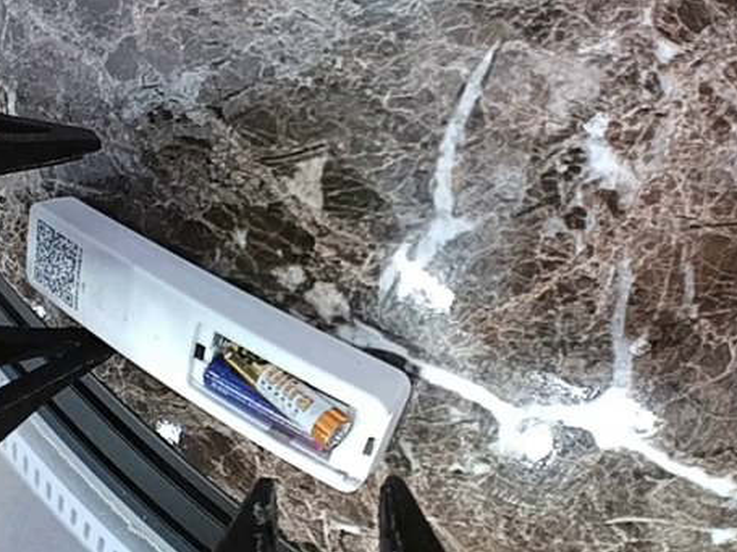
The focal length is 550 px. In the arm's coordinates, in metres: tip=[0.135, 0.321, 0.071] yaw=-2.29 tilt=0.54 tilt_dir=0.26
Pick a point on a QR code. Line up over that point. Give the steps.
QR code: pixel (58, 257)
Spot straight below the gripper: (427, 374)
Error right in the image ≈ -0.127 m
Error up in the image ≈ 0.025 m
Image right, in the arm's axes = (cos(yaw), sin(yaw)) = (cos(-2.29), sin(-2.29)) = (-0.659, -0.752)
Image up, in the arm's axes = (-sin(yaw), cos(yaw)) = (0.752, -0.659)
Move = error right × image right + error up × image up = -0.127 × (-0.659, -0.752) + 0.025 × (0.752, -0.659) = (0.102, 0.079) m
Target = tip + move = (0.135, 0.321) + (0.102, 0.079) = (0.237, 0.400) m
Length of the move = √(0.102² + 0.079²) = 0.129 m
Lined up before the move (within 0.02 m)? 0.129 ≥ 0.02, so no
